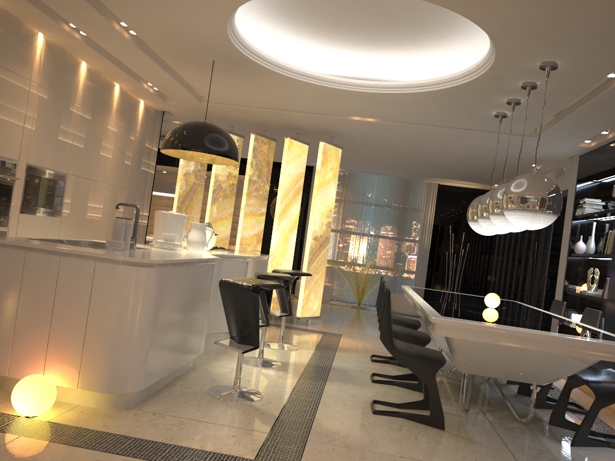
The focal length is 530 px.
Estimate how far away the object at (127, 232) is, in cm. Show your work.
Edge pixels: (128, 218), (126, 250)
Physical span ≈ 20.9 cm
Span in the image = √((128 − 126)² + (250 − 218)²) = 32 px
Depth = focal length × physical span / span in the image = 530 × 20.9 / 32 = 346.2 cm
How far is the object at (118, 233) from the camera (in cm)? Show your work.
Edge pixels: (119, 217), (117, 250)
Physical span ≈ 21.0 cm
Span in the image = √((119 − 117)² + (250 − 217)²) = 33 px
Depth = focal length × physical span / span in the image = 530 × 21.0 / 33 = 337.3 cm
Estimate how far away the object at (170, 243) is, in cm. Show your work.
Edge pixels: (153, 242), (182, 243)
Physical span ≈ 24.7 cm
Span in the image = √((182 − 153)² + (243 − 242)²) = 29 px
Depth = focal length × physical span / span in the image = 530 × 24.7 / 29 = 451.4 cm
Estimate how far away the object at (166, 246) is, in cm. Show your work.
Edge pixels: (152, 245), (183, 247)
Physical span ≈ 25.8 cm
Span in the image = √((183 − 152)² + (247 − 245)²) = 31 px
Depth = focal length × physical span / span in the image = 530 × 25.8 / 31 = 441.1 cm
